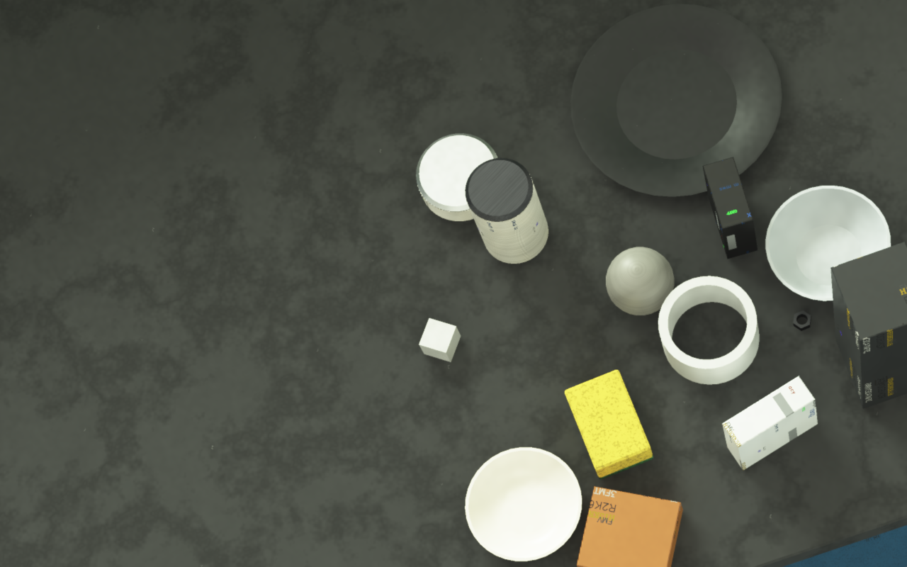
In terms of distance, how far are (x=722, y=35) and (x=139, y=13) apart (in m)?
0.624

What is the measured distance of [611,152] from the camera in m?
2.496

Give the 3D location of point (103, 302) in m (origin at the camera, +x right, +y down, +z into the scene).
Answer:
(-0.357, 0.020, 2.544)

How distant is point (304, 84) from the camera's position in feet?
8.510

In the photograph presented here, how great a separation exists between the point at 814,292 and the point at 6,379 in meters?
0.819

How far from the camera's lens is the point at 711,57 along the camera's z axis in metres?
2.523

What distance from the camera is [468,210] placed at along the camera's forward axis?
2482 mm

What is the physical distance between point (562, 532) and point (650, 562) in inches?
3.65

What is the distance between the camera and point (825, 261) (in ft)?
7.961

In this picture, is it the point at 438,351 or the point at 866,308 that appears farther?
the point at 438,351

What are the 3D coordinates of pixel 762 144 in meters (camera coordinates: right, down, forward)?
(0.307, -0.138, 2.468)

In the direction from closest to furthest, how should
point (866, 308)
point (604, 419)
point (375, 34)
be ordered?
point (866, 308), point (604, 419), point (375, 34)

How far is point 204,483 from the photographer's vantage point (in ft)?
8.062

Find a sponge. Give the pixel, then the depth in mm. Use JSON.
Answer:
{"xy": [609, 424], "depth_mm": 2371}

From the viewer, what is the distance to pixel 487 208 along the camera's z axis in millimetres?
2377

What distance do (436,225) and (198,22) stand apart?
358 millimetres

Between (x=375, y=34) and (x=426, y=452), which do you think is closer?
(x=426, y=452)

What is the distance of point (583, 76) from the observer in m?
2.527
